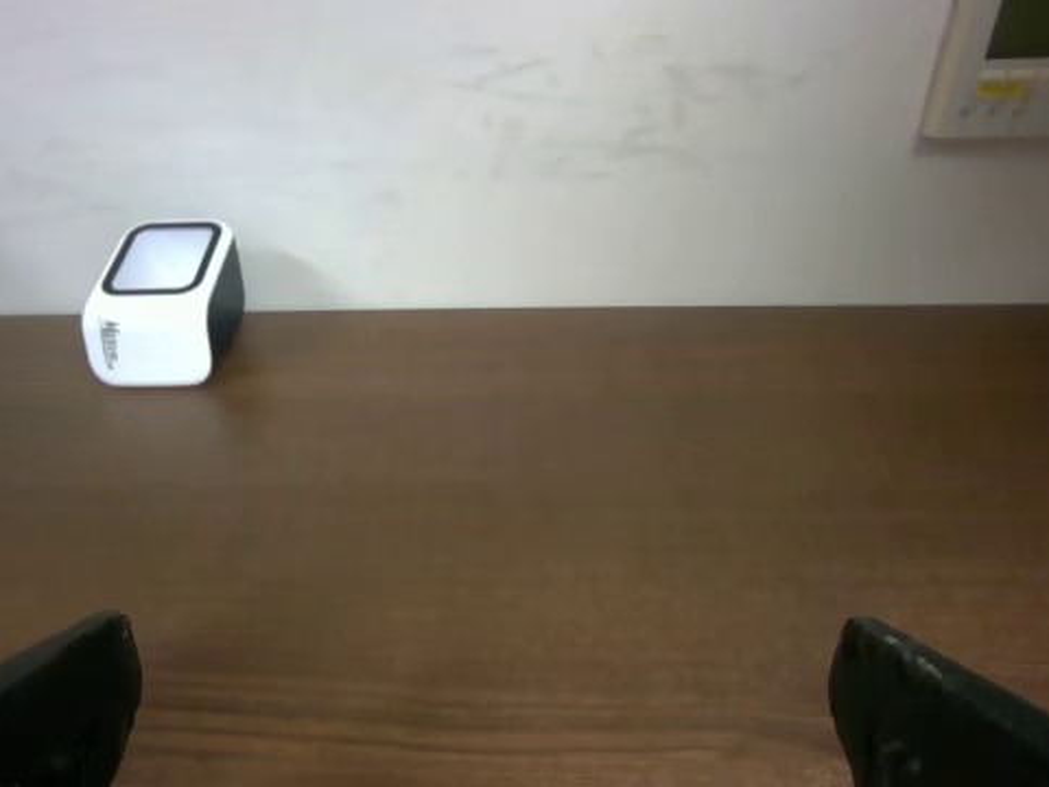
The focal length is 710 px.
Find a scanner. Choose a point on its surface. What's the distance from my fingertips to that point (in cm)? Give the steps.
Where the fingertips would meet: pixel (479, 651), depth ≈ 9.5 cm
Scanner: pixel (164, 304), depth ≈ 49.6 cm
Ahead = object depth - fingertip depth = 49.6 - 9.5 = 40.1 cm
Right of the fingertips ≈ -22.2 cm
Down from the fingertips ≈ -9.5 cm
Total distance = √(ahead² + right² + down²) = √(40.1² + (-22.2)² + (-9.5)²) = 46.8 cm
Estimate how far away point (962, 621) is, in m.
0.313
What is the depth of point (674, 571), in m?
0.345
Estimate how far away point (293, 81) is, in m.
0.549
